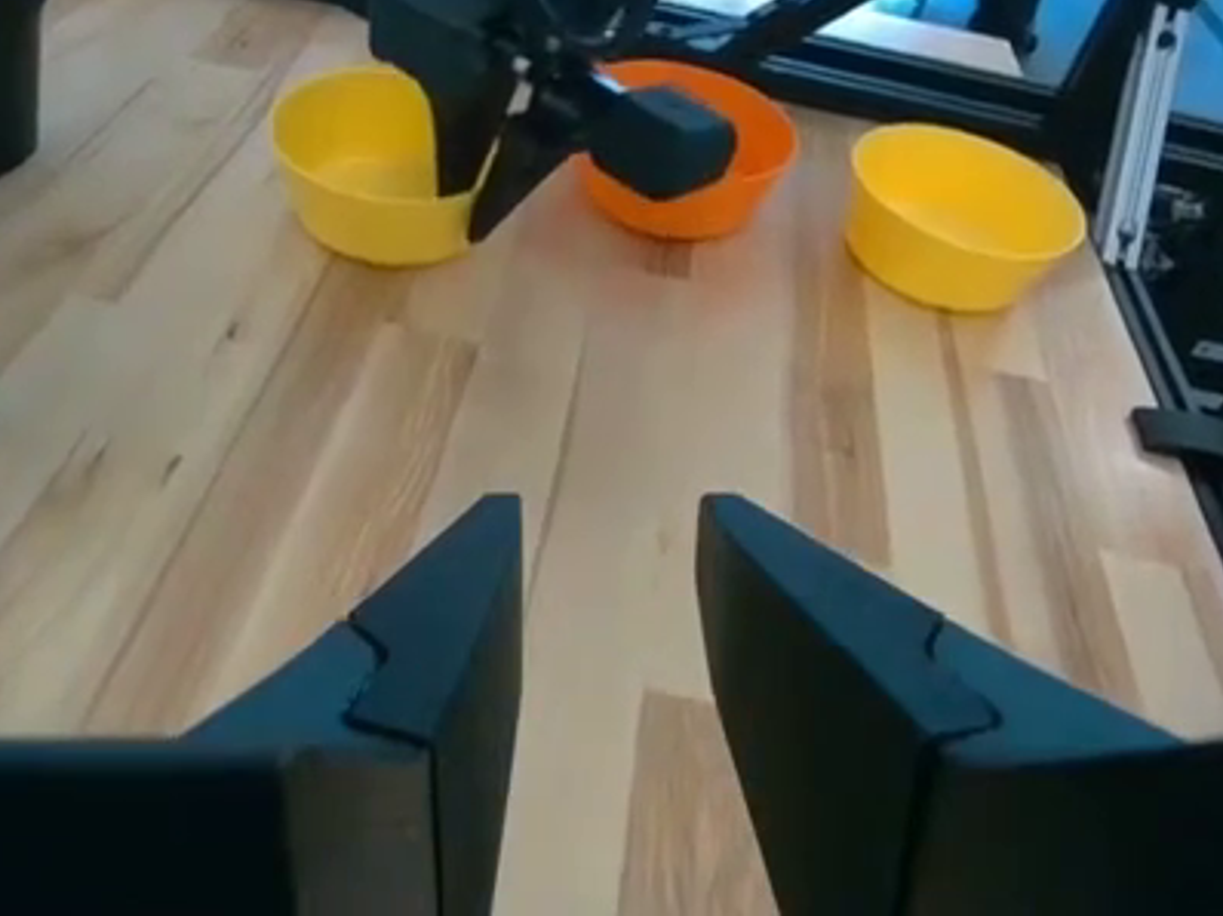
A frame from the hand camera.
Q: In relation to the orange bowl located at (x=760, y=164), is the yellow mini bowl located at (x=1015, y=229) right or left in the image?
A: Right
Q: Is the width of the yellow mini bowl located at (x=1015, y=229) under 80 mm? Write 1 for yes and 0 for no.
A: 0
